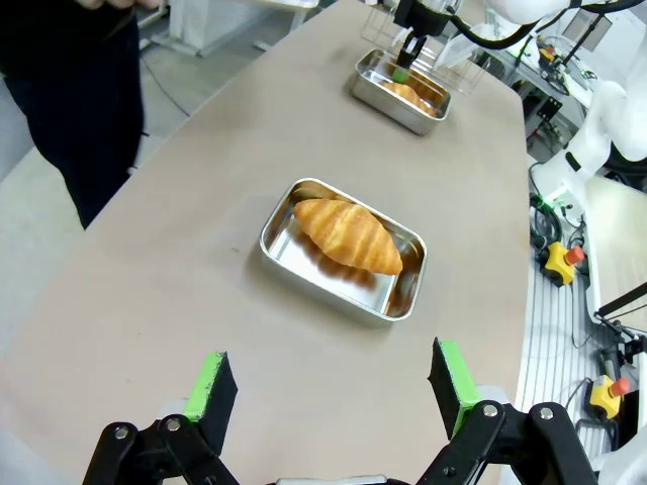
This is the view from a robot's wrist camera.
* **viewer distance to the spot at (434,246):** 52.2 centimeters.
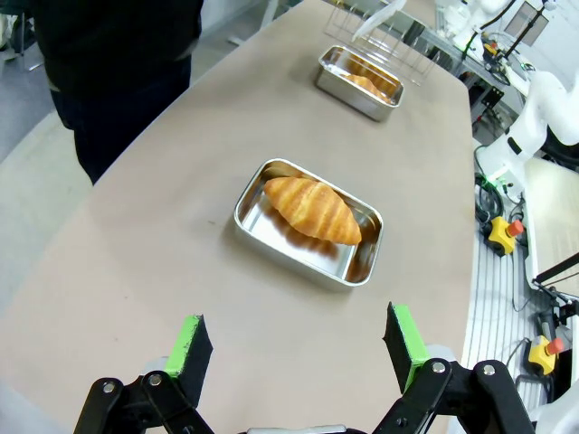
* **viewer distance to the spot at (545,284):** 65.8 centimeters.
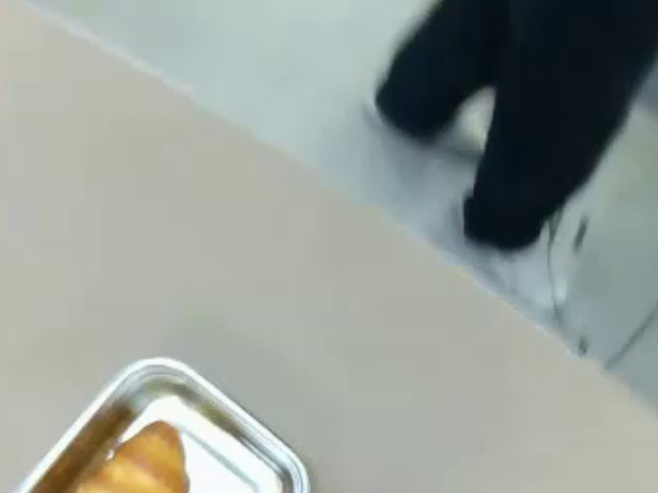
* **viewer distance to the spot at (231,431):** 41.4 centimeters.
